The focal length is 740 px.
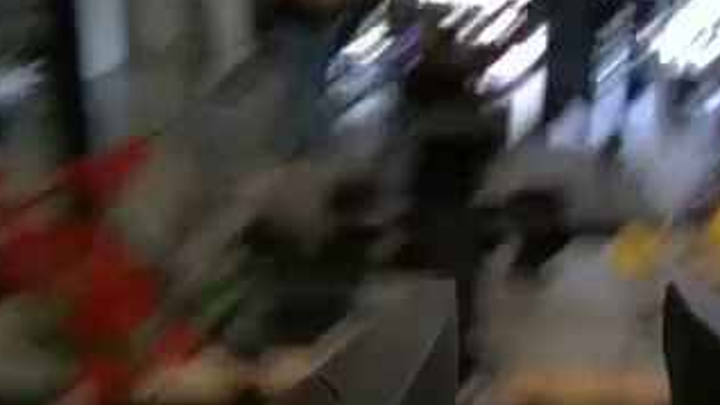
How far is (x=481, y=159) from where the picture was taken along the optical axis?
1.860 feet

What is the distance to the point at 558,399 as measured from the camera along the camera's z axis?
86.7cm

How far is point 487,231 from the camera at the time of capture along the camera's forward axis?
556 millimetres

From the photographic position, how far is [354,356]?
79 mm

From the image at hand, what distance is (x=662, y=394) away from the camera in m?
0.858

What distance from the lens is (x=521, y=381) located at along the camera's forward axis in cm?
90.5
